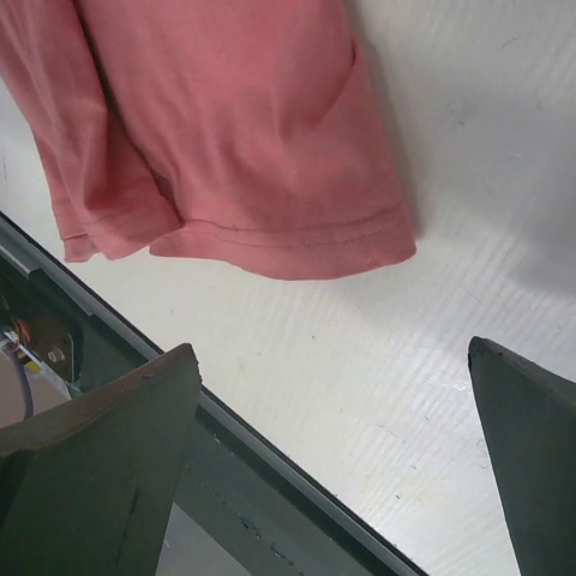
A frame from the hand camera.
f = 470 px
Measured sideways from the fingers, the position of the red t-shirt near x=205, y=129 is 5.5 centimeters left.
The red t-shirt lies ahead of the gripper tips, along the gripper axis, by 9.4 centimeters.
